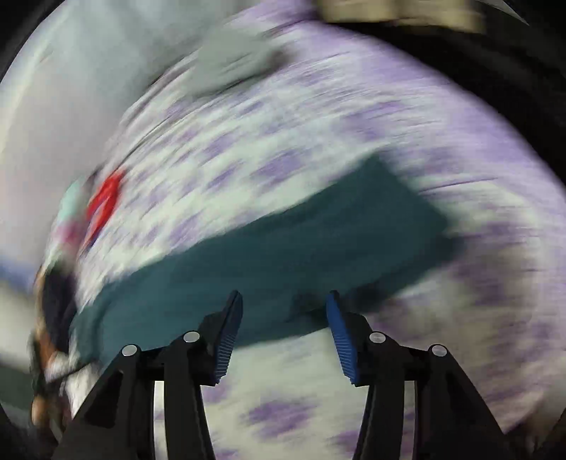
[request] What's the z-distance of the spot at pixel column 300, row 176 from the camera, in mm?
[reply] I'd say 223 mm.
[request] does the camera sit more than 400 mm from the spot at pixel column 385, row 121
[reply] no
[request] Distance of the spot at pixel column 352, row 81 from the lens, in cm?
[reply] Roughly 25.8 cm.
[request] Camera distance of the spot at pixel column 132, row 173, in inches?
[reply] Maybe 19.4 in.
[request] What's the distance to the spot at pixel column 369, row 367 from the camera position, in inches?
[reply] 2.5 in.
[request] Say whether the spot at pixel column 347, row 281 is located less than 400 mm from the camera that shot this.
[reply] yes
